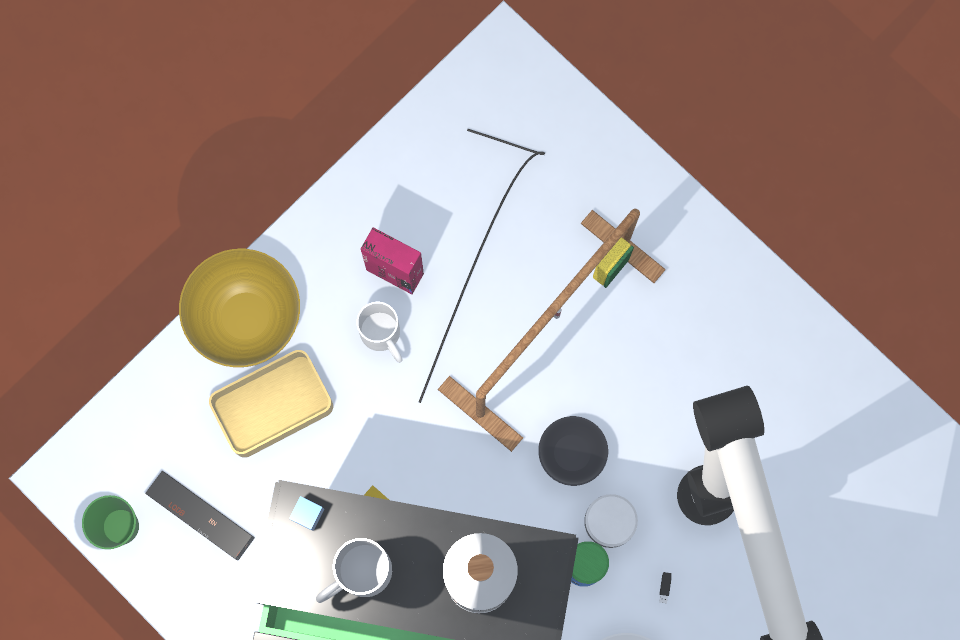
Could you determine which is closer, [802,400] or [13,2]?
[802,400]

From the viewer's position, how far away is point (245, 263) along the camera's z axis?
2895mm

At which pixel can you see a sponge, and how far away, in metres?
(613, 262), 2.785 metres

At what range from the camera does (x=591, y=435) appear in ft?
9.409

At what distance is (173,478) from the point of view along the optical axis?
284.8cm

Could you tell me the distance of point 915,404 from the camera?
2.893 metres

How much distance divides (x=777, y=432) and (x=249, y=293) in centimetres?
90.9

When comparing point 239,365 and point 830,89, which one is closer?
point 239,365

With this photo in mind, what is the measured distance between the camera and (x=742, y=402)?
2435 mm

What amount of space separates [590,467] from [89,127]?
56.44 inches

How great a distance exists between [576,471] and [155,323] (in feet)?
3.669

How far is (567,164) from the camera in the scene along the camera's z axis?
2.969 meters

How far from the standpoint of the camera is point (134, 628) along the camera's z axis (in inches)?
136.36

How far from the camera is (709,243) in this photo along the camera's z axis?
2944 millimetres

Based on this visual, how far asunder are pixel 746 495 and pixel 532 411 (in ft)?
1.698

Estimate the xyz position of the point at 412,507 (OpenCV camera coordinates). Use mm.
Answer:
(-89, 247, 2296)

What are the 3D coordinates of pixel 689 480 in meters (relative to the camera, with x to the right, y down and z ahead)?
(0.327, 0.251, 2.721)

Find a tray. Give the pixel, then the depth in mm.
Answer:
(271,403), 2886 mm
